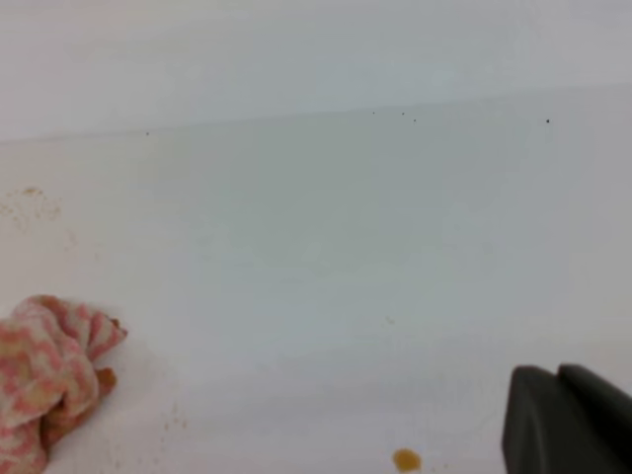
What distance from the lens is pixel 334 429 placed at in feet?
1.018

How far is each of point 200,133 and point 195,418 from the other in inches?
12.94

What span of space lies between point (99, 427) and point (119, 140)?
32.6 cm

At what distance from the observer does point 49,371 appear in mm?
290

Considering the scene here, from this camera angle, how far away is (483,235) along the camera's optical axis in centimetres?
44.4

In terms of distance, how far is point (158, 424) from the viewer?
1.022 feet

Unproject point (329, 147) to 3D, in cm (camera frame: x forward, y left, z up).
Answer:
(54.7, -2.2, 9.8)

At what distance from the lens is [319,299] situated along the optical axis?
1.269ft

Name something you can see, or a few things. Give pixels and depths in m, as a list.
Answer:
- small coffee drop (405, 459): 0.297 m
- rag (49, 386): 0.284 m

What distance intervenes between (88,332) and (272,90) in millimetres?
325

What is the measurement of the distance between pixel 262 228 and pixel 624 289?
0.251 m

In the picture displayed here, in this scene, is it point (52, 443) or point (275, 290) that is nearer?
point (52, 443)

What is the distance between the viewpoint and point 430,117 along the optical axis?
59.2 cm

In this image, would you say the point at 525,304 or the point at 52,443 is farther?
the point at 525,304

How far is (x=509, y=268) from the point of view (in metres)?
0.415

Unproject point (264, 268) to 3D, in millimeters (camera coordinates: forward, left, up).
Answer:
(412, 28, -9)

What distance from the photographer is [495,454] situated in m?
0.300

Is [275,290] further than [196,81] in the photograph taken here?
No
